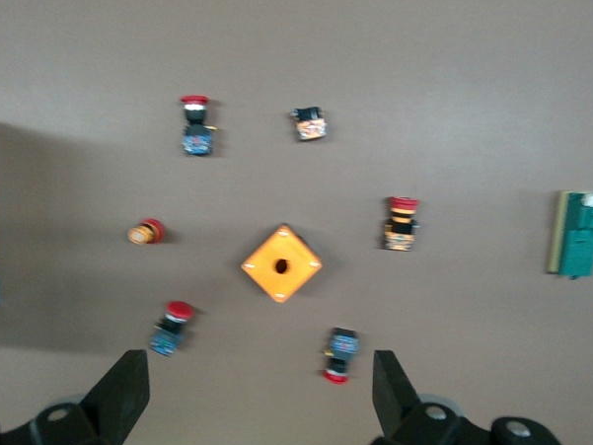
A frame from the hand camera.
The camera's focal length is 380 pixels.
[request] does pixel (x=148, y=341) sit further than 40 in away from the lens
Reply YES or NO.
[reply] NO
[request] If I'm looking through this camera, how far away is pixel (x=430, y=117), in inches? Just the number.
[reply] 21.3
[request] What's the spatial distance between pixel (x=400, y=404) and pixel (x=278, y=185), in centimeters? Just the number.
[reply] 45.9
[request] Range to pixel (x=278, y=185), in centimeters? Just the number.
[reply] 55.7
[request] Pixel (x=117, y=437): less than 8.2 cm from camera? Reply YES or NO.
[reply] NO
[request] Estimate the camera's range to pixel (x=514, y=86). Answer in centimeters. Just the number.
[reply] 53.4
